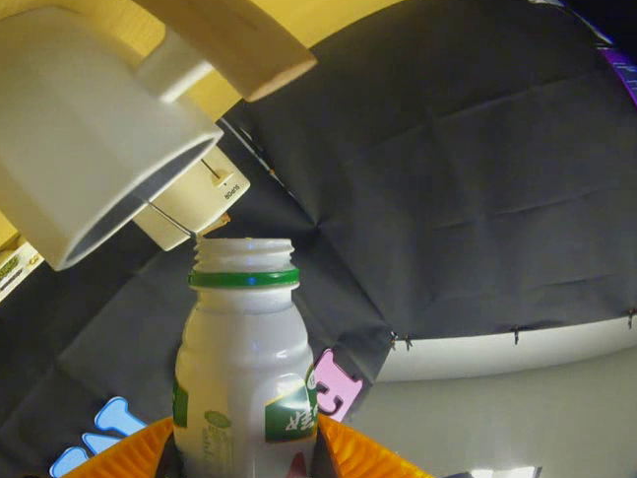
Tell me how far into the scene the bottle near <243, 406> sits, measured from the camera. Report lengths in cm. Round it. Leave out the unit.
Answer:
8
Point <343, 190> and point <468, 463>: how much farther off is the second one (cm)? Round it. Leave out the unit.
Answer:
32
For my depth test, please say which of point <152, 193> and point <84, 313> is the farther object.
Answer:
point <84, 313>
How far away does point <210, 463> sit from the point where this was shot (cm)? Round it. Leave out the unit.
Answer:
7
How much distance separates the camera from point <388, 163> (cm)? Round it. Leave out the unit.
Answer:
101
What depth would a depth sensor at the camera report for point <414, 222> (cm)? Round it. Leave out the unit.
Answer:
114
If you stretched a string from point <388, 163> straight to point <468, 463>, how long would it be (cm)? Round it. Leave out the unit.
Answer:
213
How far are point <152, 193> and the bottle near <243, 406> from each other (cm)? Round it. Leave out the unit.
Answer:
14
